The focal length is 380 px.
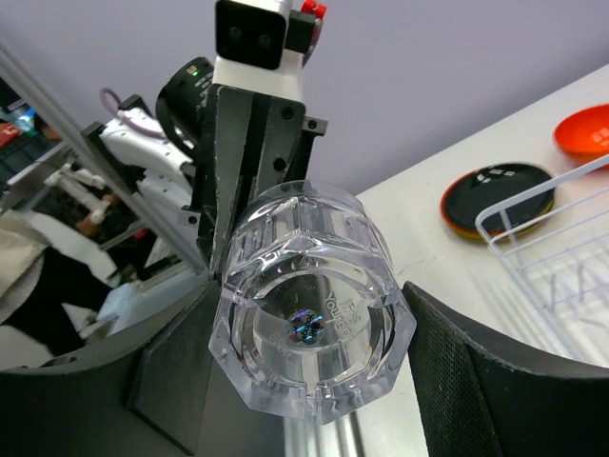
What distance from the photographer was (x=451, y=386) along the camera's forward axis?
0.313 ft

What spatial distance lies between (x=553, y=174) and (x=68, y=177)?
1.517m

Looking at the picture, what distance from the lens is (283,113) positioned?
8.81 inches

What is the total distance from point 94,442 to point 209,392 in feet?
1.915

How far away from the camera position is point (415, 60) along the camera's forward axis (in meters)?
0.692

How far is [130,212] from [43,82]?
95.3 centimetres

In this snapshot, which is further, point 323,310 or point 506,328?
point 506,328

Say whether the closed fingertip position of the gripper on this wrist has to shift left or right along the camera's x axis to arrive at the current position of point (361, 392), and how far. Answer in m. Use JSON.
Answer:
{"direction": "right", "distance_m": 0.018}

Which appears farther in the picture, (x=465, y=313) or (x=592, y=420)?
(x=465, y=313)

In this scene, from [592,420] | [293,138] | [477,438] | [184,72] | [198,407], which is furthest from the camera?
[184,72]

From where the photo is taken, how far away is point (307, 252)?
0.121 metres

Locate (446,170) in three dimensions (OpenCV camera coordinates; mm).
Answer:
(252, -119, 700)

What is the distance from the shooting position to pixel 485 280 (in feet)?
1.609

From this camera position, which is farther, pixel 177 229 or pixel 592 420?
pixel 177 229

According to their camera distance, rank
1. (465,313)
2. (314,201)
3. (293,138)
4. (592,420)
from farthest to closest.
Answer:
(465,313), (293,138), (314,201), (592,420)

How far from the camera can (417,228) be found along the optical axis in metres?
0.627

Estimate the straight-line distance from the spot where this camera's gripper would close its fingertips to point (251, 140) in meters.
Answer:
0.110

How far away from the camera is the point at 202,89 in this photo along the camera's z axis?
0.878 feet

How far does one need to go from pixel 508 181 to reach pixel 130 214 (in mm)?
1429

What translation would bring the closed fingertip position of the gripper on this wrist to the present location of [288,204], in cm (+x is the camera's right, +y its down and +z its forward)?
(-0.8, -3.0, 0.7)

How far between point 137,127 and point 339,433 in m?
0.443

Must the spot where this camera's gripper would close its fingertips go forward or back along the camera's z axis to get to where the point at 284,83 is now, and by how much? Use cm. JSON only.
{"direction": "forward", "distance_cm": 8.3}

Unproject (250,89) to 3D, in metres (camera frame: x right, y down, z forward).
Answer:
(-0.037, -0.089, 0.227)

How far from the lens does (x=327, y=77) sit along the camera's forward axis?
0.696 m

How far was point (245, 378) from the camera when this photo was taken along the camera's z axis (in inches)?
4.97

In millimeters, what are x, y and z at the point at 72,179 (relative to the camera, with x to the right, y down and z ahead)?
(-900, -207, 1393)

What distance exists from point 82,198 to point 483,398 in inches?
65.23
